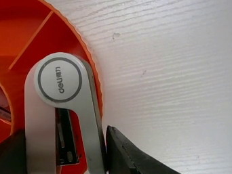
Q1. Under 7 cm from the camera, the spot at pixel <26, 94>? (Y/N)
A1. N

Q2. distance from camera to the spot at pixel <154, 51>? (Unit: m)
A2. It's about 0.24 m away.

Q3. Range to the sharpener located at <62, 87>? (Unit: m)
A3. It's about 0.12 m away.

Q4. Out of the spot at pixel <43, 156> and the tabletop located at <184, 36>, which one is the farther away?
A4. The tabletop located at <184, 36>, I'd say.

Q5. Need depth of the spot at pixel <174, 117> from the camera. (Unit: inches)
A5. 10 in.

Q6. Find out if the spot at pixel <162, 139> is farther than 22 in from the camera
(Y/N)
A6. N

